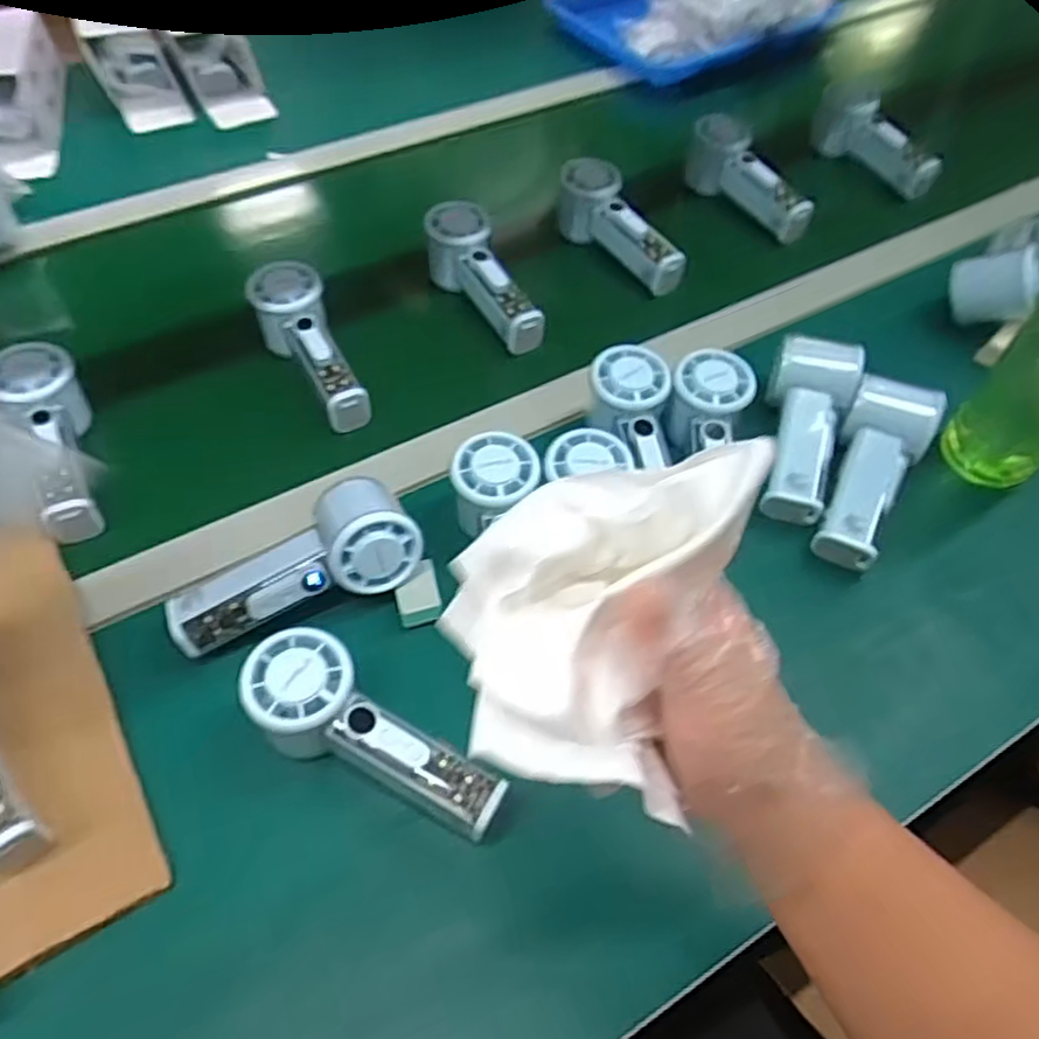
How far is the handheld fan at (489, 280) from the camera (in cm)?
67.6
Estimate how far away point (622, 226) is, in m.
0.696
